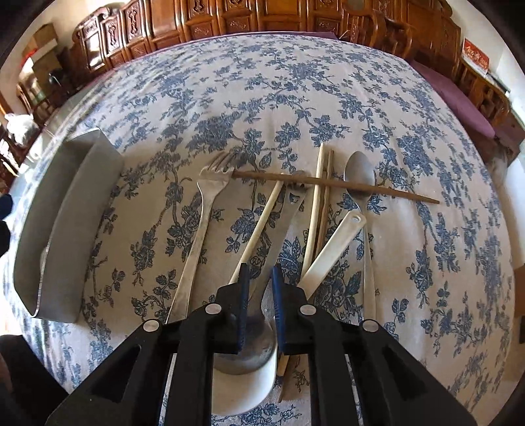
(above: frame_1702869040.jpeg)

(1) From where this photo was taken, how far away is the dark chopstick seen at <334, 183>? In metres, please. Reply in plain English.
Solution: Maybe 0.161 m.
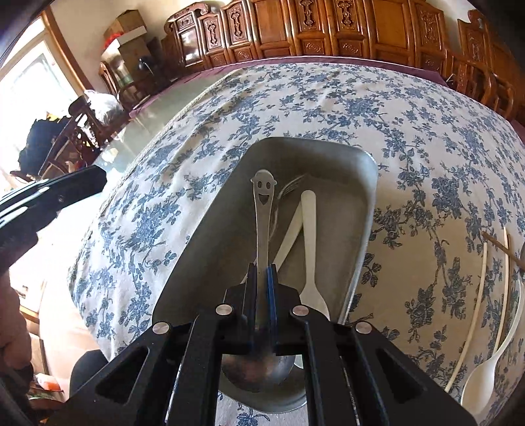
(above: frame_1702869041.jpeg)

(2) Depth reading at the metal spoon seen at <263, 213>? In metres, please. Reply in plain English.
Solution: Depth: 0.132 m.
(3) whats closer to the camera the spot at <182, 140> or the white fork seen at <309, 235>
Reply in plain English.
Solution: The white fork seen at <309, 235> sits closer.
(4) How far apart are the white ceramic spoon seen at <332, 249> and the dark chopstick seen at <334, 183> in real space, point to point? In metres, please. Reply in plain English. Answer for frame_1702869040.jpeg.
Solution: Roughly 0.063 m in a straight line.
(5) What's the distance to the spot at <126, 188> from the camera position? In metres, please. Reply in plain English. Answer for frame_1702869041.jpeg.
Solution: Around 0.326 m.
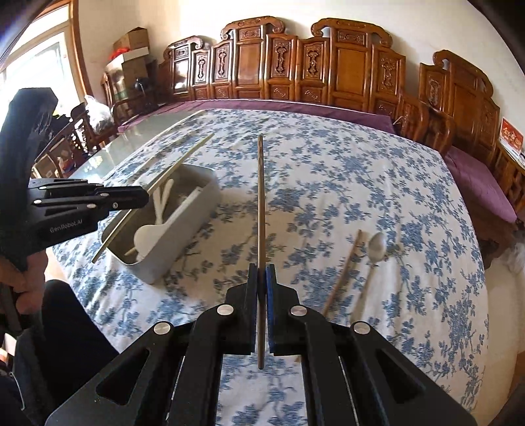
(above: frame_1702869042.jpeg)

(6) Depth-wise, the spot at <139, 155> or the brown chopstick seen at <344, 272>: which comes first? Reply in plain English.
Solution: the brown chopstick seen at <344, 272>
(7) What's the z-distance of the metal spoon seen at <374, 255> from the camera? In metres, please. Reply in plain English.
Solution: Approximately 0.257 m.
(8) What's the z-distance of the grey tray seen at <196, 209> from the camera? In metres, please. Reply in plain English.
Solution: Depth: 0.296 m.
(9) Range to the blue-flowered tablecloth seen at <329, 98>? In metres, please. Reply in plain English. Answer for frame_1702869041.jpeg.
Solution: Roughly 0.310 m.
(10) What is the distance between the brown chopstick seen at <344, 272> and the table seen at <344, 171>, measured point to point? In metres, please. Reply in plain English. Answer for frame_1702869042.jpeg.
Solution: It comes to 0.240 m.
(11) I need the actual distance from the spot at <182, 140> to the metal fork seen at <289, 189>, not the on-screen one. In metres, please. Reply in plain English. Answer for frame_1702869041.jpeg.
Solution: ~0.268 m
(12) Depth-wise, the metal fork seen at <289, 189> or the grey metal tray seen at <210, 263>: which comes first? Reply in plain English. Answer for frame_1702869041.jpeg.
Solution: Looks like the grey metal tray.
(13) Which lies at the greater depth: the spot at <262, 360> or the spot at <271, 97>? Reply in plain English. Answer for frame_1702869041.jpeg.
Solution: The spot at <271, 97> sits farther back.
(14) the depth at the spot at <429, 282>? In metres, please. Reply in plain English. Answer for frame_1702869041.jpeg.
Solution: Its depth is about 0.128 m.
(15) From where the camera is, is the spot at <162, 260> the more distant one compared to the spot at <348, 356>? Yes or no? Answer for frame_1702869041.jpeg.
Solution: Yes
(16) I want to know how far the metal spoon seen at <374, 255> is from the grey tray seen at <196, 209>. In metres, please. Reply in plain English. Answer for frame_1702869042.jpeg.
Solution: It comes to 0.273 m.
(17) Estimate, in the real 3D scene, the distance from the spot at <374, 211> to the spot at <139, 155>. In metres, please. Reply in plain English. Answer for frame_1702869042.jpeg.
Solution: Just about 0.668 m.
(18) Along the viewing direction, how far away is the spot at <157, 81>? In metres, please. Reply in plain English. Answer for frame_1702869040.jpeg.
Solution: The camera is 0.291 m from the spot at <157, 81>.
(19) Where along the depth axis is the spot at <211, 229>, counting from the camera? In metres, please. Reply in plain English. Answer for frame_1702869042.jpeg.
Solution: The depth is 0.314 m.
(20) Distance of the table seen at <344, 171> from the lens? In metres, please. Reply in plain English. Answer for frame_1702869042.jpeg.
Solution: Its depth is about 0.397 m.
